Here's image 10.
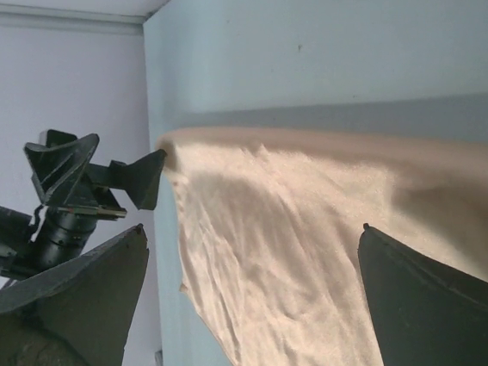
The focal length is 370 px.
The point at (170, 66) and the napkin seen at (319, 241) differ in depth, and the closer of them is the napkin seen at (319, 241).
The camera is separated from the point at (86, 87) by 70.6 centimetres.
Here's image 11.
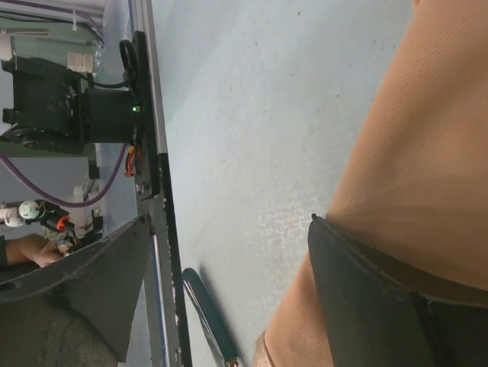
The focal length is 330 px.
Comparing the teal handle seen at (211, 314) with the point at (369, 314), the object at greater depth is the teal handle seen at (211, 314).
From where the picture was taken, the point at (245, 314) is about 21.8 centimetres away.
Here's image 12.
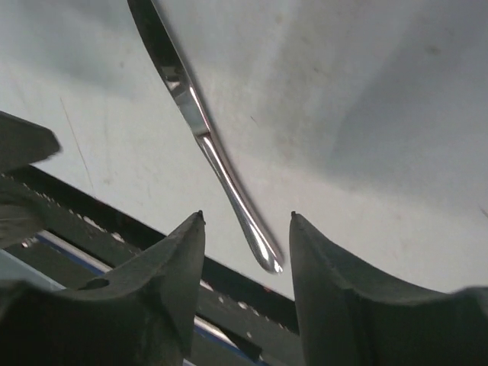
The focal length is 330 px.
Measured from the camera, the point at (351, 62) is 13.3 centimetres away.
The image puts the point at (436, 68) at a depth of 12.2 centimetres.
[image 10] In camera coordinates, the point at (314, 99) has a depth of 21.8 centimetres.
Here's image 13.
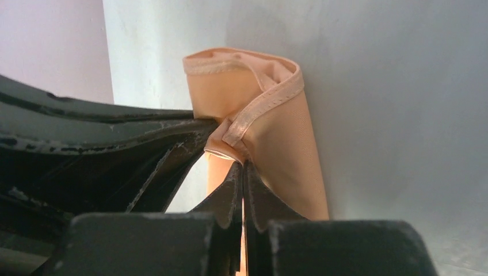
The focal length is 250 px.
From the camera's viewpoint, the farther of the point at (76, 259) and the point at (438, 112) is the point at (438, 112).
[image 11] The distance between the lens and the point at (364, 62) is 12.7 centimetres.
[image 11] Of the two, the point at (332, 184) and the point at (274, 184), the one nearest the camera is the point at (332, 184).
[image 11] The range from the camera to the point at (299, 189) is 16.4 centimetres.
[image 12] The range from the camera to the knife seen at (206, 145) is 18.2 centimetres.
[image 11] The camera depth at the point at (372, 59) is 12.3 centimetres.
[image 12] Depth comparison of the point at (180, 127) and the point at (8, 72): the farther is the point at (8, 72).
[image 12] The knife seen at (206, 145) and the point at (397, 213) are 10.4 centimetres apart.
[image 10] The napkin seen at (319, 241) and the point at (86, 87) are 62.9 centimetres apart.
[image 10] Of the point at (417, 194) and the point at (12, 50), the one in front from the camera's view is the point at (417, 194).
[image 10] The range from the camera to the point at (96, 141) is 36.4 centimetres.
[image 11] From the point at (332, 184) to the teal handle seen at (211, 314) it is 15.9 centimetres.
